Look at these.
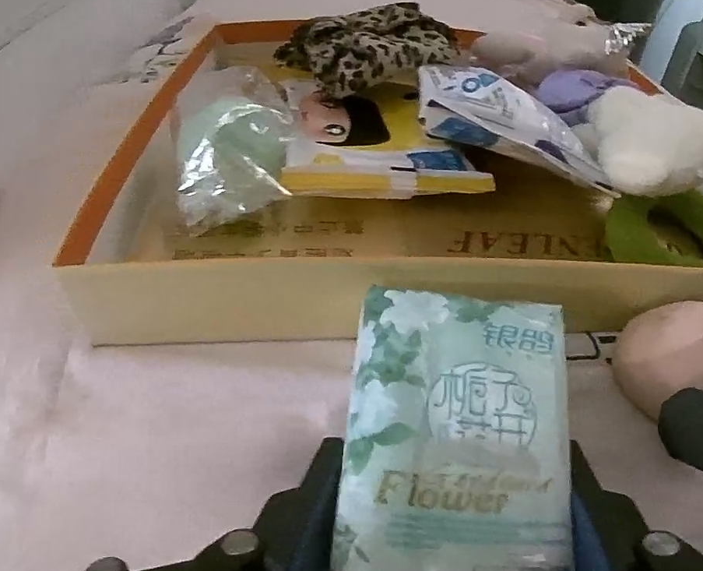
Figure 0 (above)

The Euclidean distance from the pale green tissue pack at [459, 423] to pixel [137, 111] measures 25.9 cm.
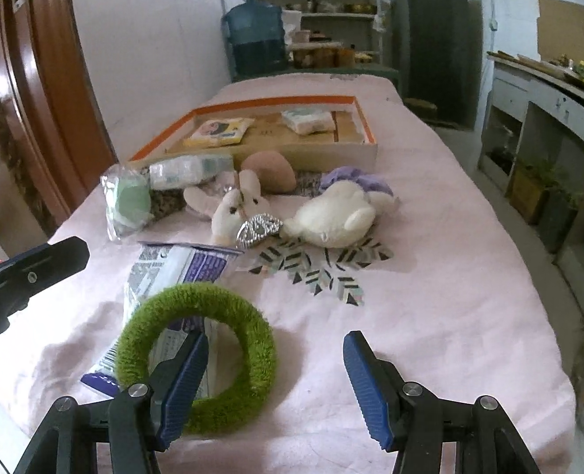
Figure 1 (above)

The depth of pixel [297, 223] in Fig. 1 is 18.1 cm.
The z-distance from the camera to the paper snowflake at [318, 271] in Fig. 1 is 18.1 cm.
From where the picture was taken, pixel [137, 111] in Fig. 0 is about 25.4 cm away.
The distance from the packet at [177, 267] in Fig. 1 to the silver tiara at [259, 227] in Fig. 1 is 5.8 cm.
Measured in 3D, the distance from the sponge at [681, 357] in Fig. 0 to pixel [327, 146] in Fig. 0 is 14.3 cm.
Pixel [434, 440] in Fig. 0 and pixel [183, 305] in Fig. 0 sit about 7.7 cm from each other.
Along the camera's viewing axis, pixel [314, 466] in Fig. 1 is 8.7 cm out.
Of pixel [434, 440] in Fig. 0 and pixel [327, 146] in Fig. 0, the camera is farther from pixel [327, 146] in Fig. 0.
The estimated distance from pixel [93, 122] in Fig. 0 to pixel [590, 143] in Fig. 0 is 27.1 cm.
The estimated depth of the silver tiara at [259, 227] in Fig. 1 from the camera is 17.7 cm.
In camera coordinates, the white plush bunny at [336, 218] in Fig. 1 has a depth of 16.6 cm.
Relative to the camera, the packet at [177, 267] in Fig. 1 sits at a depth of 15.1 cm.
